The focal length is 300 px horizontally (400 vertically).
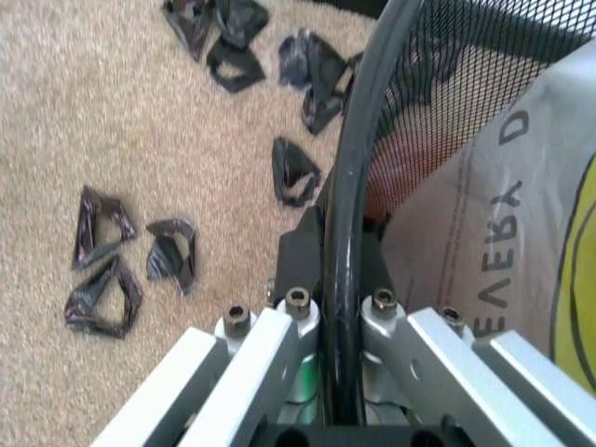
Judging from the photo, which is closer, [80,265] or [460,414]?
[460,414]

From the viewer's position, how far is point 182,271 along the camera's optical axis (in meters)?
0.338

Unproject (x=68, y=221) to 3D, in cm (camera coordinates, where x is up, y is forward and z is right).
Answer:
(0.4, 32.1, -24.5)

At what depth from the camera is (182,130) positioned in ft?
1.229

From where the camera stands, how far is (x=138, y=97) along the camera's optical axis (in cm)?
37.1

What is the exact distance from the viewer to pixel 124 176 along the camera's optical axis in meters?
0.345

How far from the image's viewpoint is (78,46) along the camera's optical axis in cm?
36.6

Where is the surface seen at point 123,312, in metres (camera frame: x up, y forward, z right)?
(-0.068, 0.316, -0.182)

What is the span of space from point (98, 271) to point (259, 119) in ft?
0.748

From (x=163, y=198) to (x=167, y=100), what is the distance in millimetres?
100

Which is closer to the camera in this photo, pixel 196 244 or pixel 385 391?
pixel 385 391

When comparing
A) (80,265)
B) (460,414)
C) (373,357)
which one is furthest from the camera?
(80,265)

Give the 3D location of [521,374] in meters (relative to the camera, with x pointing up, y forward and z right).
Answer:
(-0.025, 0.068, 0.051)

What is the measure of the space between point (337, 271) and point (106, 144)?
356 mm

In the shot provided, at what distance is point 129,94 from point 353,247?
377 millimetres

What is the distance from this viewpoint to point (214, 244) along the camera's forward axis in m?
0.352

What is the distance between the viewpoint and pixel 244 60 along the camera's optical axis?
0.414m

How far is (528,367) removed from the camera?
2.72 inches

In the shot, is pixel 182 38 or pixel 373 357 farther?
pixel 182 38

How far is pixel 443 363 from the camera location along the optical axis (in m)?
0.067

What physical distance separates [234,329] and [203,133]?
0.328m

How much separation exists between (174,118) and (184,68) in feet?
0.192

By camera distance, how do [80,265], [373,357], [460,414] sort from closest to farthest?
[460,414], [373,357], [80,265]
